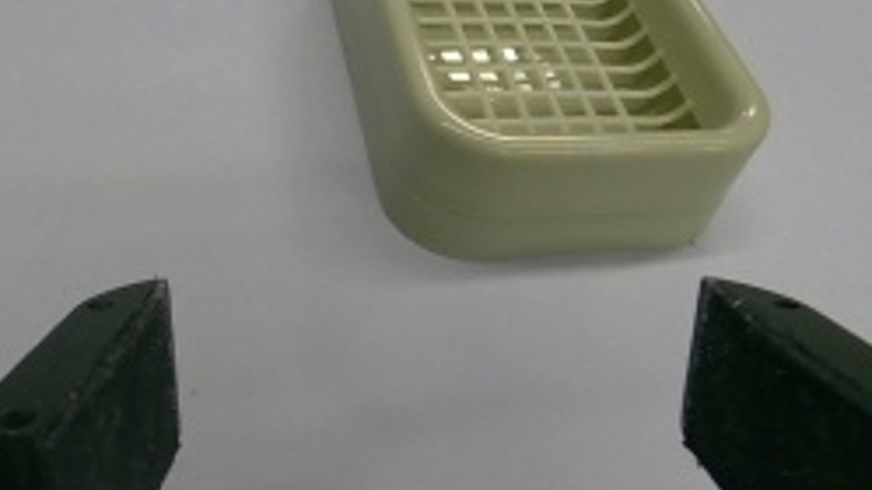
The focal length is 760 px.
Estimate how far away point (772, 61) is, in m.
0.237
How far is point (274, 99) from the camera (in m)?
0.198
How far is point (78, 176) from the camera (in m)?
0.175
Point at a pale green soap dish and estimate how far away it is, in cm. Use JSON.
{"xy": [558, 92], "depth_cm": 18.6}
